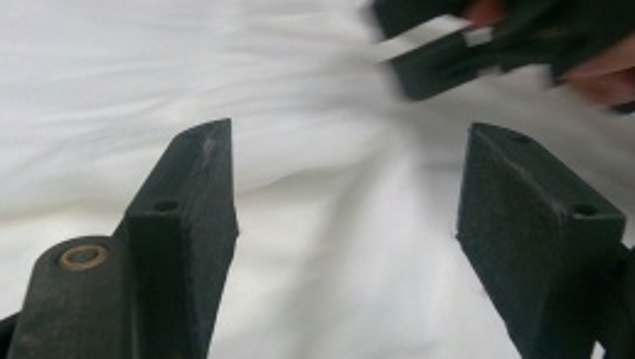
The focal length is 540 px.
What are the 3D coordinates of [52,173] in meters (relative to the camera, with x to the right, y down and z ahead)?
(-0.137, -0.003, 0.272)

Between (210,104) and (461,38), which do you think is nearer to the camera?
(461,38)

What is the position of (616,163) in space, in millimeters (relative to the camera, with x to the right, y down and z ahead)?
(188, -10, 341)

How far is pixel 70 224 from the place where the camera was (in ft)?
0.828

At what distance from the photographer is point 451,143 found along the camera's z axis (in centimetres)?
33.7

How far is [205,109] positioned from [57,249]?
25.8 cm

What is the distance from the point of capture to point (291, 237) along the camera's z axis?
27.0 centimetres

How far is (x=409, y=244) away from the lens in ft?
0.909

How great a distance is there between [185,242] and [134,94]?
27.4cm

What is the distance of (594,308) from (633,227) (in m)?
0.267

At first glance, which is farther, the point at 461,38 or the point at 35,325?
the point at 461,38

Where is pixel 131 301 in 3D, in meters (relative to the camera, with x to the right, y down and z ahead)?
(-0.023, 0.015, 0.065)

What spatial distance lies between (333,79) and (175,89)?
106 millimetres

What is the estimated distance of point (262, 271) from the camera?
25.4cm

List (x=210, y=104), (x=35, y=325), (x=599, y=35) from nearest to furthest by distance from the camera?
1. (x=35, y=325)
2. (x=599, y=35)
3. (x=210, y=104)

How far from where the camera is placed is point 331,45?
15.39 inches

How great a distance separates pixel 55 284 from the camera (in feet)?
0.218

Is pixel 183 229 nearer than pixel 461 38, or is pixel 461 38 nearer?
pixel 183 229

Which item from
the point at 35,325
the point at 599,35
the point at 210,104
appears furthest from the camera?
the point at 210,104

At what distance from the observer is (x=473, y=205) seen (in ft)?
0.347

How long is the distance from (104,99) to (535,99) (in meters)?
0.289

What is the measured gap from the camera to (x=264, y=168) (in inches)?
11.74
